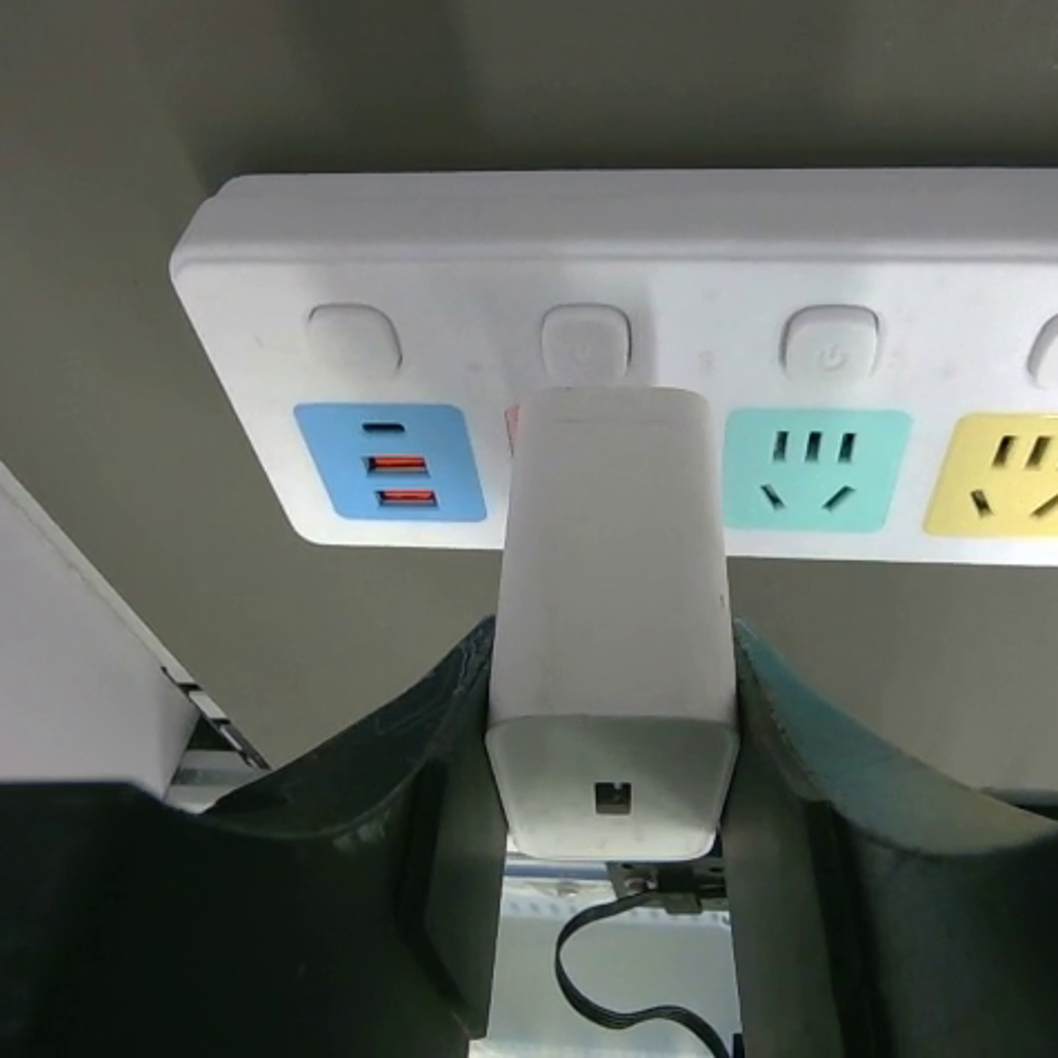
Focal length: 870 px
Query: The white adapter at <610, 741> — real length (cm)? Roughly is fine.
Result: Around 7 cm, longest side.
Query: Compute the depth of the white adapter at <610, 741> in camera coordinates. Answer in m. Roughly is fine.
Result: Roughly 0.11 m.
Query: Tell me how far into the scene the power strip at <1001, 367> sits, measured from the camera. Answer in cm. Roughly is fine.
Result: The depth is 15 cm.
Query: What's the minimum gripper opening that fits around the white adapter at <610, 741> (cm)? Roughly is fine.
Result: Somewhere near 3 cm.
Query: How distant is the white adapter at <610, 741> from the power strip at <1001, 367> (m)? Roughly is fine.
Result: Around 0.10 m, point to point.
